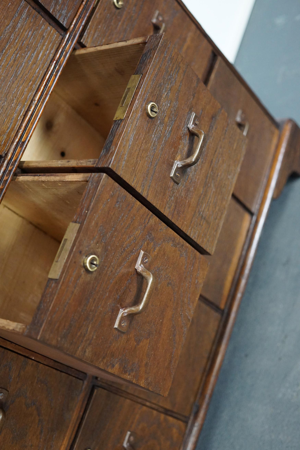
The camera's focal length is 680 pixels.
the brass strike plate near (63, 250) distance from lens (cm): 77.5
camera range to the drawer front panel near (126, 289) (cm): 82.9
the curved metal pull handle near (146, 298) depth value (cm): 82.8
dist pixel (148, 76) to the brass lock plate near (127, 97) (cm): 3.8
